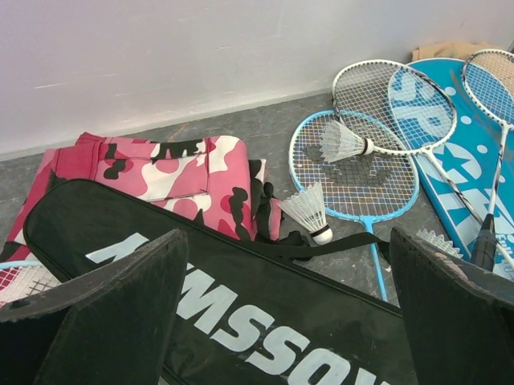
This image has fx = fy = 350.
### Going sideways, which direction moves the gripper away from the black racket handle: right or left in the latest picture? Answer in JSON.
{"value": "left"}

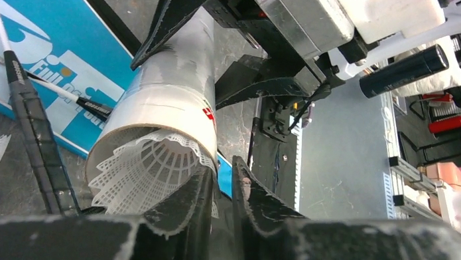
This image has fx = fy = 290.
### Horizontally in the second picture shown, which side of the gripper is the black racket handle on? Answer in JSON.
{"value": "left"}

